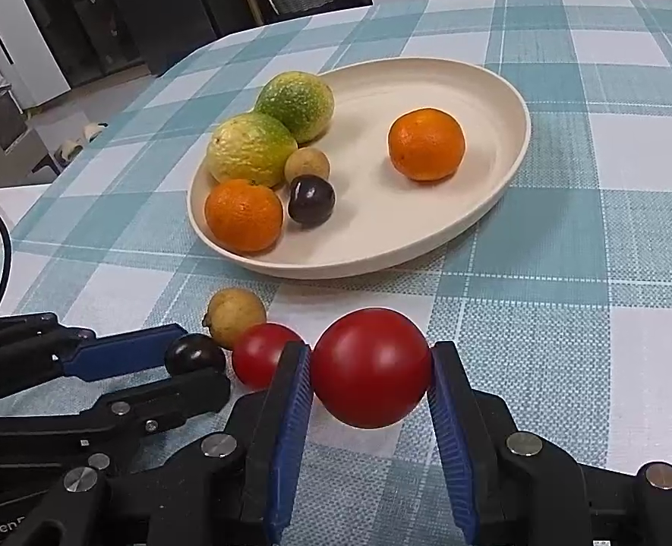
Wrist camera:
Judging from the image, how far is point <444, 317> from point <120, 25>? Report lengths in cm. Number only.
269.8
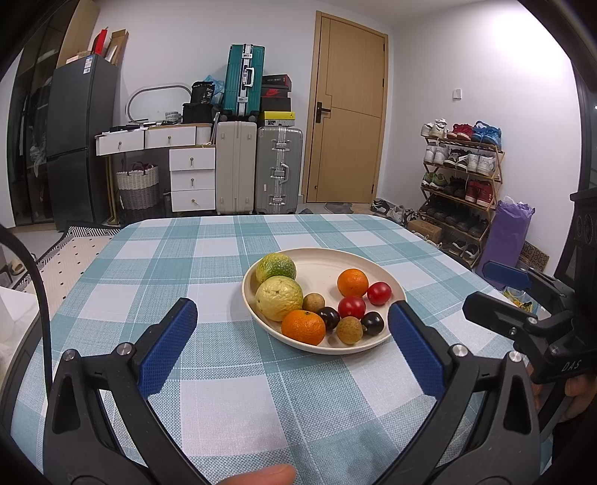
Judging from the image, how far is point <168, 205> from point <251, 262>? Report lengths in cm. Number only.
184.5
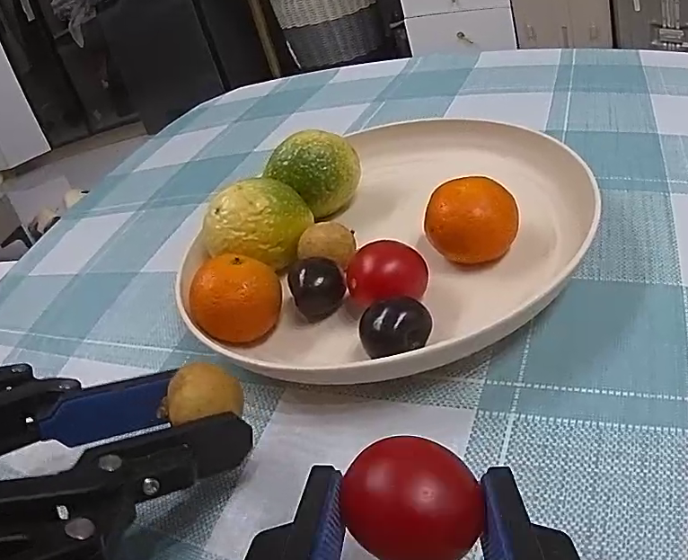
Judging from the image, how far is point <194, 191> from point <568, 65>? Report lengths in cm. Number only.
33.8
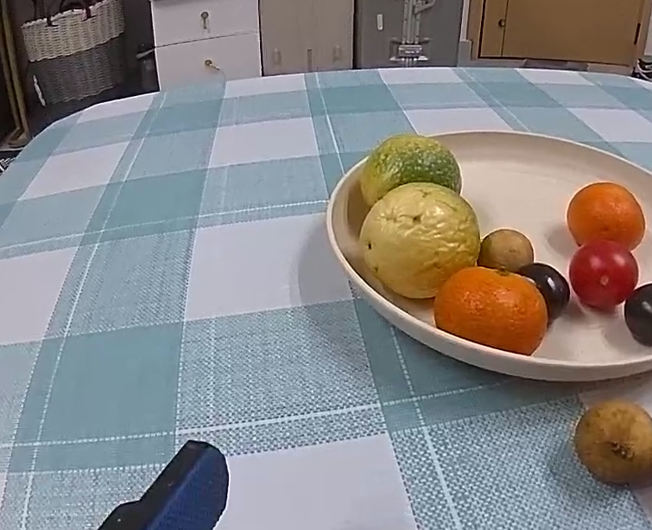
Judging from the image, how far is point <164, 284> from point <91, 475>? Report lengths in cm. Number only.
12.3
